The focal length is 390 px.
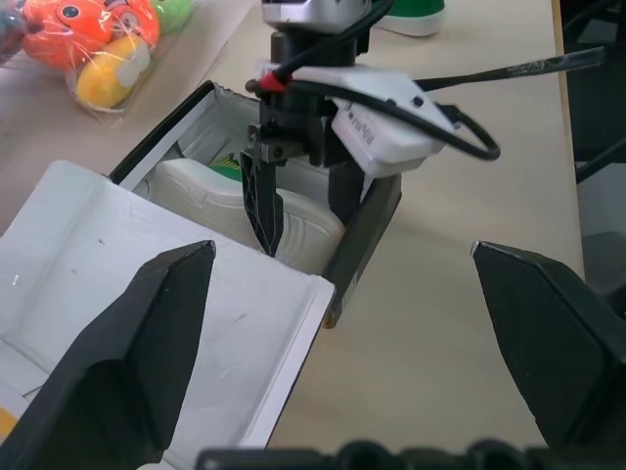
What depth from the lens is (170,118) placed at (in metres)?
0.280

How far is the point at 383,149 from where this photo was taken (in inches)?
6.54

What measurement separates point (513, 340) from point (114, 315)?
0.080m

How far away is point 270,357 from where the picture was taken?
0.598 ft

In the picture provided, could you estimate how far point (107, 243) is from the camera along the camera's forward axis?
0.226m

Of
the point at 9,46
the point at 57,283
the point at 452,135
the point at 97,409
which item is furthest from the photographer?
the point at 9,46

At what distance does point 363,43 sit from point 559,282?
0.561ft

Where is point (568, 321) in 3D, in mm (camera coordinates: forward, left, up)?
(66, -45, -15)

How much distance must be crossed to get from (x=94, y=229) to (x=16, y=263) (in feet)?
0.161

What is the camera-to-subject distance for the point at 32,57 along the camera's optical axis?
0.355 metres

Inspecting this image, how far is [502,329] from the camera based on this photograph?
0.287 ft

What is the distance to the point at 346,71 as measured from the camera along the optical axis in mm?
178

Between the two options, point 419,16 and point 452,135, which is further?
point 419,16

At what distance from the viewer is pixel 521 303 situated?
0.263ft

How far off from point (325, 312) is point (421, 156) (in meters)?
0.086

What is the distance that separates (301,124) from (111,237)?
0.130 metres

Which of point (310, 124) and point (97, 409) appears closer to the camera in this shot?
point (97, 409)

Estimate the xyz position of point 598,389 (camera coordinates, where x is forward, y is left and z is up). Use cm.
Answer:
(6.1, -4.6, -2.5)

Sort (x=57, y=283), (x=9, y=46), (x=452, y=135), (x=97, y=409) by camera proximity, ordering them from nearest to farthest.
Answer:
(x=97, y=409) → (x=452, y=135) → (x=57, y=283) → (x=9, y=46)

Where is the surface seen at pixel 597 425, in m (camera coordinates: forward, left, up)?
(0.062, -0.046, -0.031)

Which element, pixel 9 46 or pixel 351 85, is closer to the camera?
pixel 351 85

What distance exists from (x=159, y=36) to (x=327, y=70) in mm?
333

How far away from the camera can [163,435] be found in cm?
7.0
